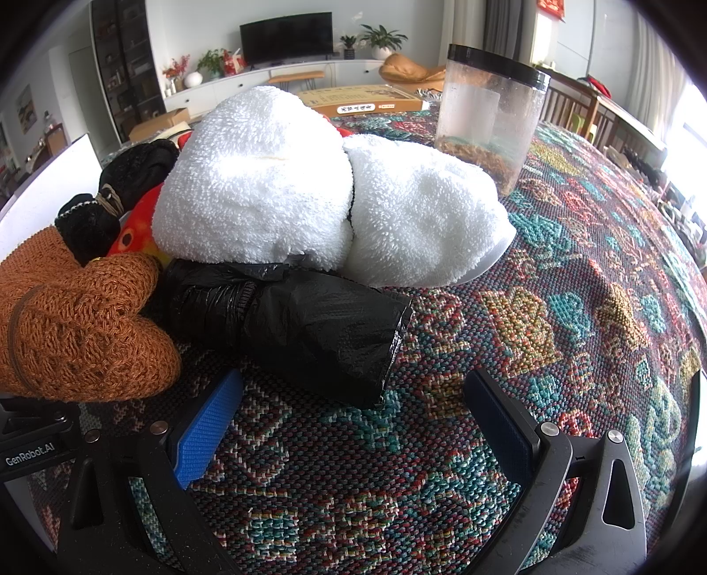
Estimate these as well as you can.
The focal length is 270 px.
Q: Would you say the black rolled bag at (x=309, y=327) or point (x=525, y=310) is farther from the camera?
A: Point (x=525, y=310)
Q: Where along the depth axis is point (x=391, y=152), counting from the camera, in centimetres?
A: 10 centimetres
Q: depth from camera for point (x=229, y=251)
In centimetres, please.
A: 9 centimetres
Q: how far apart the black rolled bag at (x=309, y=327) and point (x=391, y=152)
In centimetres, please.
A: 7 centimetres
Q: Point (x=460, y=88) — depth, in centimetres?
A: 15 centimetres
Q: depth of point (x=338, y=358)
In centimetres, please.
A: 8 centimetres
